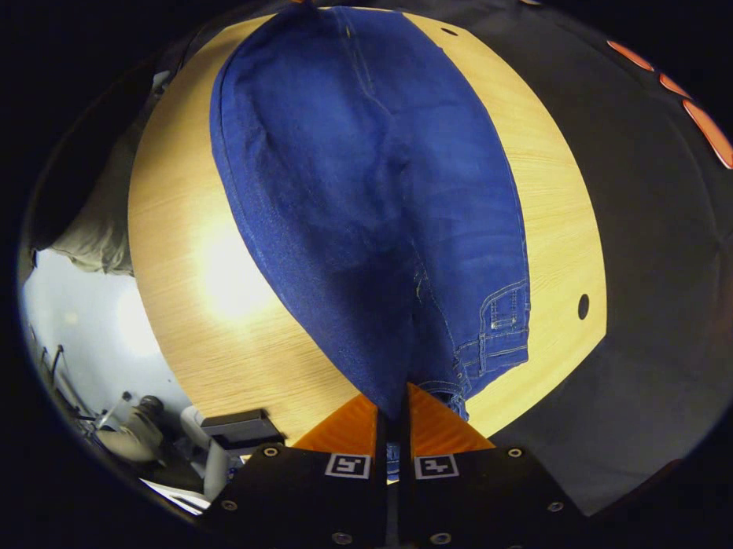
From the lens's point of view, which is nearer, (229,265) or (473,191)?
(229,265)

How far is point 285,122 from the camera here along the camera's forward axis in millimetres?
187

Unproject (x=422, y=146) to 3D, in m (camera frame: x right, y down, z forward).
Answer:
(0.057, -0.159, 0.237)

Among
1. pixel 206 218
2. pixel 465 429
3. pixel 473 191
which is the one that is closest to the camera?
pixel 465 429

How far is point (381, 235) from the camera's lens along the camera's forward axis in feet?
0.70

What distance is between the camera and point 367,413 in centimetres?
10.4

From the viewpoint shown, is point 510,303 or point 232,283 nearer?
point 232,283

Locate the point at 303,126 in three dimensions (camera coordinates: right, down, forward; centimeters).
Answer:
(-6.1, -15.5, 19.1)

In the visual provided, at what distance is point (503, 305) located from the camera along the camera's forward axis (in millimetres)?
256

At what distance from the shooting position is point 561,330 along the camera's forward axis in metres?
0.31

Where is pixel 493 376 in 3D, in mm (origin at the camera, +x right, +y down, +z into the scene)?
(148, 137, 248)

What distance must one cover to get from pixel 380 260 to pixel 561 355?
1.250 feet

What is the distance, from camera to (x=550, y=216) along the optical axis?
31.1 cm

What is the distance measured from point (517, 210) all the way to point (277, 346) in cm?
32.5

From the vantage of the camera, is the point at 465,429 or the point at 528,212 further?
the point at 528,212

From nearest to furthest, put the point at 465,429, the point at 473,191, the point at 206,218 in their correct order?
the point at 465,429 < the point at 206,218 < the point at 473,191

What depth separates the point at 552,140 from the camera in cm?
34.0

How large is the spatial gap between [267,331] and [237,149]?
17.5 centimetres

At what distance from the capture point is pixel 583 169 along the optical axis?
354 millimetres

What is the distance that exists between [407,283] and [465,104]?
0.969ft

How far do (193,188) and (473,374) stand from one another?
357 mm

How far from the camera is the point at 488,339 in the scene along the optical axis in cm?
24.7

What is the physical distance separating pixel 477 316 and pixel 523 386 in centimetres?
17.5
